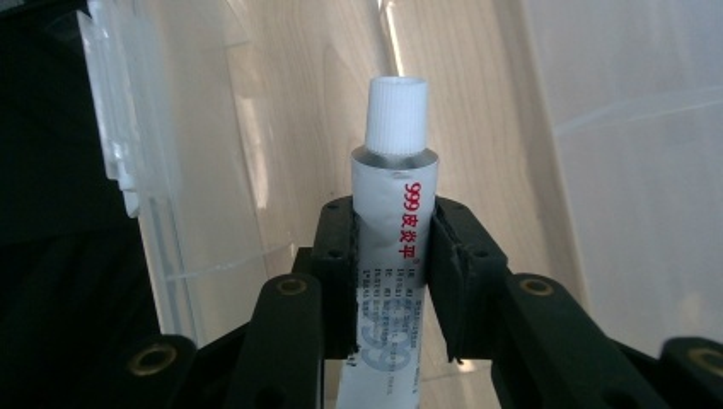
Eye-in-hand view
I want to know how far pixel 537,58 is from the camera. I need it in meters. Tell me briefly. The camera sees pixel 537,58 at a depth of 0.211 meters.
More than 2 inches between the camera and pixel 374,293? yes
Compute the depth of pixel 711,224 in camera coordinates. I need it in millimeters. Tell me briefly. The estimated depth of pixel 711,224 from the camera is 210 millimeters.
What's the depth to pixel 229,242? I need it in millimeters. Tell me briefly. Pixel 229,242 is at a depth of 208 millimeters.
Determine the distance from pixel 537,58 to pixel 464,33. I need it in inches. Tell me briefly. Pixel 464,33 lies at a distance from pixel 537,58 of about 1.8 inches.
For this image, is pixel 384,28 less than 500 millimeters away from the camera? yes
